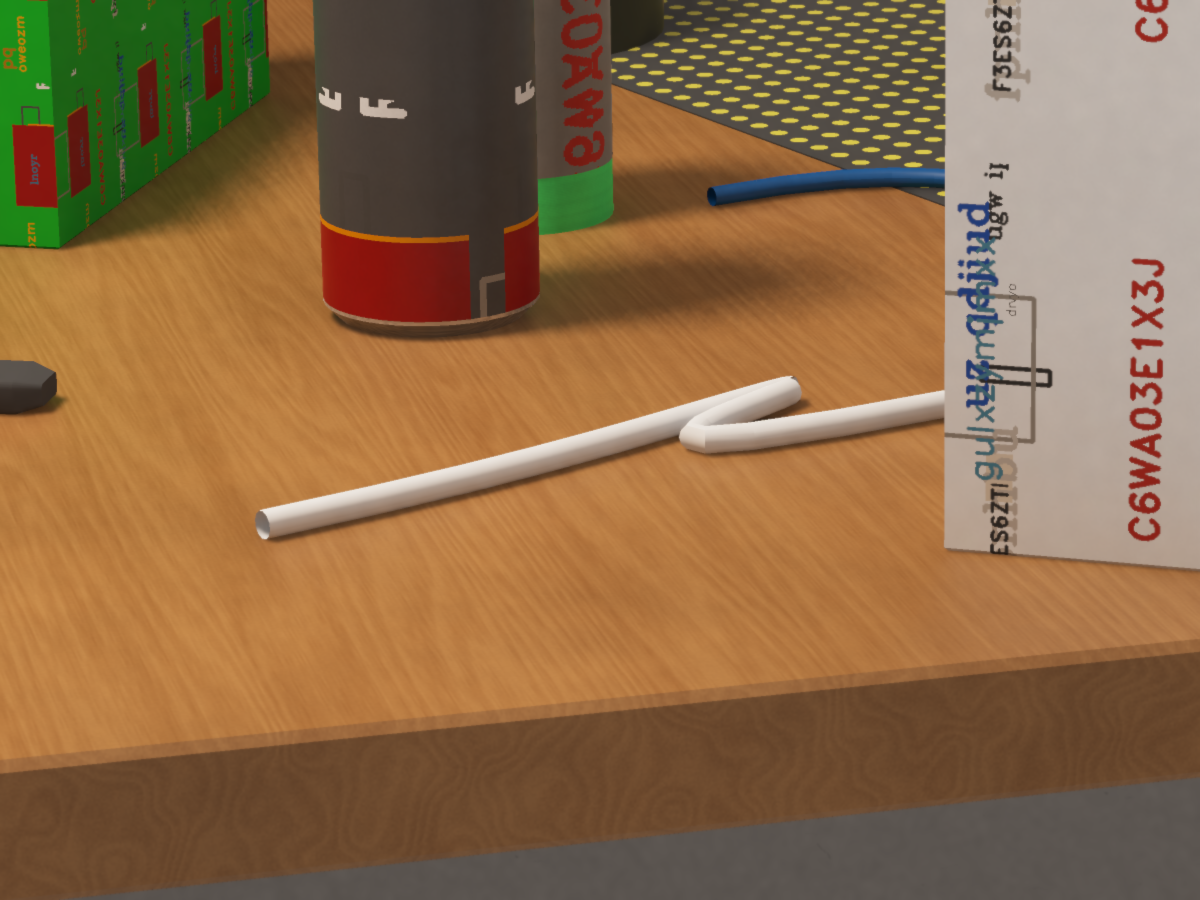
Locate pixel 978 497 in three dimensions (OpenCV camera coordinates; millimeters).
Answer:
(79, 10, 1081)

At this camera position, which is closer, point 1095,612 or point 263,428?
point 1095,612

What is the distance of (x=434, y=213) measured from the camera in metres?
1.236

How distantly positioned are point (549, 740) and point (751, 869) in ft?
7.534

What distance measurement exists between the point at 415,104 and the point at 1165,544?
0.246 meters

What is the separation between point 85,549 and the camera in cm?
109.8

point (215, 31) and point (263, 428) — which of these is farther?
point (215, 31)

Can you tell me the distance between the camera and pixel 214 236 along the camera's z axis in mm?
1343

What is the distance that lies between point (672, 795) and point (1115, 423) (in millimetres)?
130

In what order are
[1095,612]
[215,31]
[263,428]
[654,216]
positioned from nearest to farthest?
1. [1095,612]
2. [263,428]
3. [654,216]
4. [215,31]

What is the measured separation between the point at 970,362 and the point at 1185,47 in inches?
3.22

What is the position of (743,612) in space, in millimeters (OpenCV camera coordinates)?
(29, 33, 1052)

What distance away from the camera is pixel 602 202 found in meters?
1.349

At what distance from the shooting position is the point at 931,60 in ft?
4.983

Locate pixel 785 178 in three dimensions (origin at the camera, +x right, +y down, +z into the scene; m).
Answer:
(0.049, -0.072, 1.370)

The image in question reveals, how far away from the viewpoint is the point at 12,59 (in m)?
1.320

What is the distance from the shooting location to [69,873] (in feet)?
3.236

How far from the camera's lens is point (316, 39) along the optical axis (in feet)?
4.078

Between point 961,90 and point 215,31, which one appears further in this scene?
point 215,31

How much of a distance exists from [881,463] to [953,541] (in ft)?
0.210

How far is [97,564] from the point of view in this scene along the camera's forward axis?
3.572 ft

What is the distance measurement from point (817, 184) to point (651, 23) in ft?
0.625

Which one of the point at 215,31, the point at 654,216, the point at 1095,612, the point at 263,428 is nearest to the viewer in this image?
the point at 1095,612
